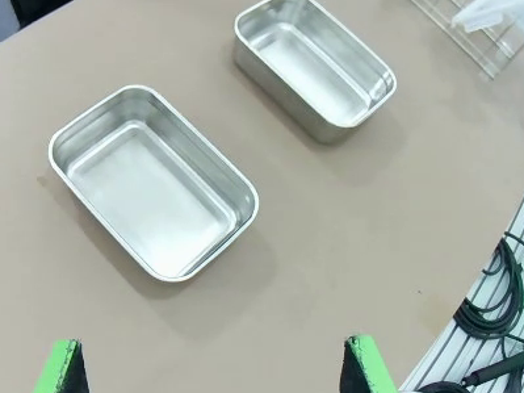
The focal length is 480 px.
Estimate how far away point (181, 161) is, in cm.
49.4
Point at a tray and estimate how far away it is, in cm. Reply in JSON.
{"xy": [175, 203], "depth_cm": 47.9}
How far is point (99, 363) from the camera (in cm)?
41.5
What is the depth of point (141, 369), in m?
0.418
